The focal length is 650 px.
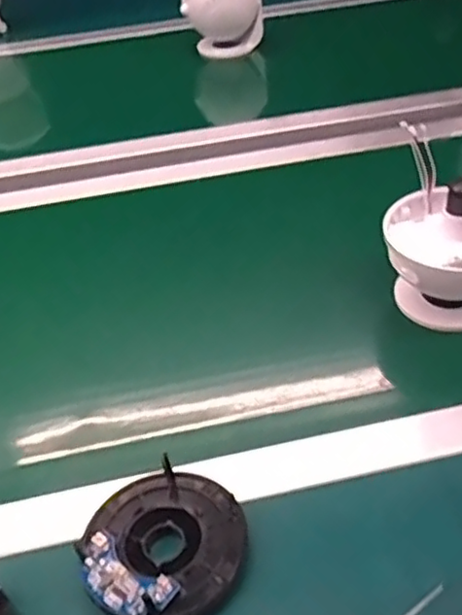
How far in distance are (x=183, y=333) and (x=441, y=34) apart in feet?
2.449

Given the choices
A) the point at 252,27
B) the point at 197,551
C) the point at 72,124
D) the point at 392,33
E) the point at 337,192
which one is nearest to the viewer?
the point at 197,551

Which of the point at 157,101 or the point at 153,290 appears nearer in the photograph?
the point at 153,290

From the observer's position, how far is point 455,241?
0.530m

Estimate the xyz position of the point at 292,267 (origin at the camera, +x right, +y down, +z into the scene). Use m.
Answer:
(0.079, -0.050, 0.831)

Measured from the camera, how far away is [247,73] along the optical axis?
3.637ft

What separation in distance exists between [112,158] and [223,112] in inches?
14.57

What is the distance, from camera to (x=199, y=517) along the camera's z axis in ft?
1.337

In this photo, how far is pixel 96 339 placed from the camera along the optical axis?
845 mm

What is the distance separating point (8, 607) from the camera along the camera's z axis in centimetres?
38.6

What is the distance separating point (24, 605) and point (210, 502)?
127 millimetres

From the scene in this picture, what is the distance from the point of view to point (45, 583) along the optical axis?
1.317 ft

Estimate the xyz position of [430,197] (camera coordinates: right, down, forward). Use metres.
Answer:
(0.175, -0.096, 0.568)

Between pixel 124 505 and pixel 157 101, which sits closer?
pixel 124 505

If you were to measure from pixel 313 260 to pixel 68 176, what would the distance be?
31.7 centimetres

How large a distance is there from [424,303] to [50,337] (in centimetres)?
48.8

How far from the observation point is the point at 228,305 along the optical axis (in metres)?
0.846

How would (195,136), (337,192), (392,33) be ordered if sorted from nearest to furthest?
(337,192), (195,136), (392,33)

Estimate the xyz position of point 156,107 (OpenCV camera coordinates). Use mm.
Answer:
(-131, -353, 1185)

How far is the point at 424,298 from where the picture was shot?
21.78 inches

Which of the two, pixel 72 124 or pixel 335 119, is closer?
pixel 335 119

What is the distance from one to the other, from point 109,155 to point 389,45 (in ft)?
2.019

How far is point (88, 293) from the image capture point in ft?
2.703
